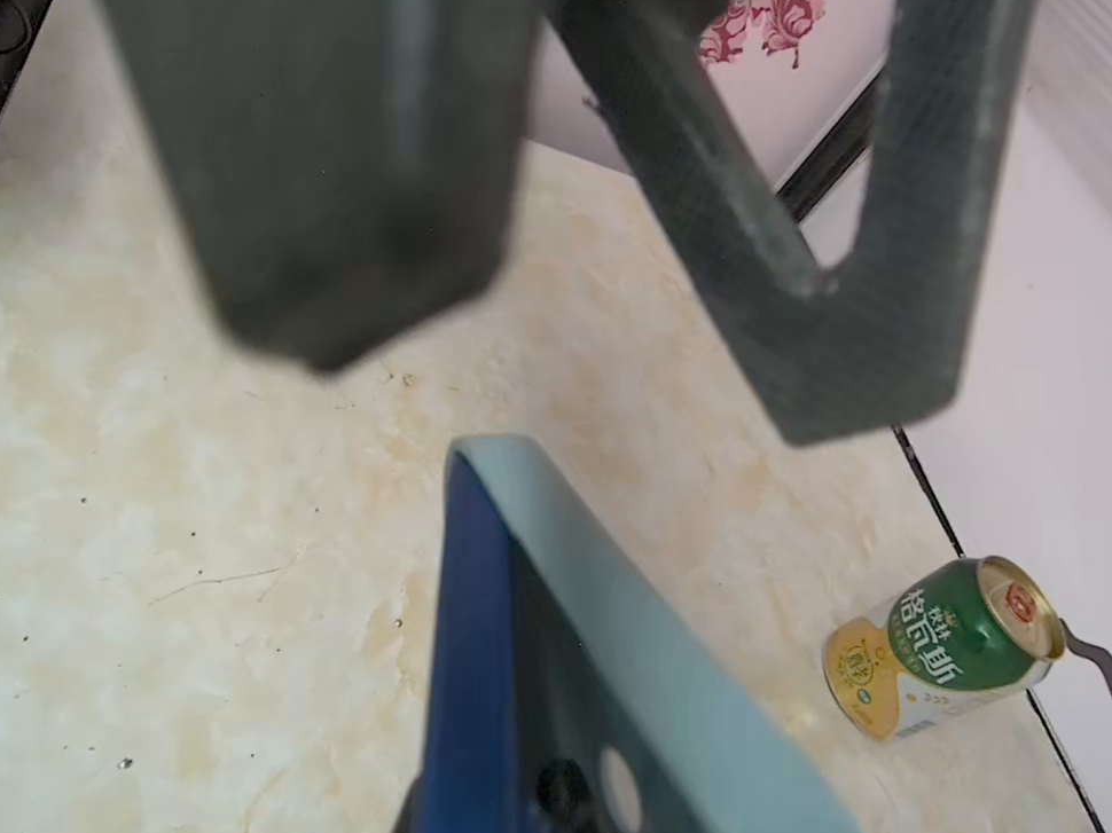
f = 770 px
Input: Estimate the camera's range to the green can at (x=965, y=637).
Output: It's about 39.5 cm away.
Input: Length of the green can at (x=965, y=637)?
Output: About 12.1 cm, I think.
